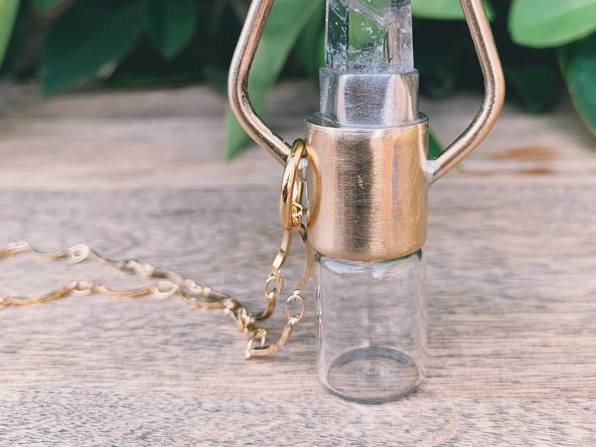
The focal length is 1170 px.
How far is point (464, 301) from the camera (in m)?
0.182
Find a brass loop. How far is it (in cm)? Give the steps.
Position in the image: (292, 188)
Edge pixels: (288, 230), (298, 138)
Size in pixels = sqrt((298 - 288)^2 + (230 - 138)^2) = 93 px
Real size ≈ 1.3 cm
Depth = focal length * real size / size in pixels = 1170 * 1.3 / 93 = 16.4 cm
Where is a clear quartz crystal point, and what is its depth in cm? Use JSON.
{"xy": [368, 2], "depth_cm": 15.3}
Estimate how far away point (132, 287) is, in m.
0.189
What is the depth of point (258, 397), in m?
0.158
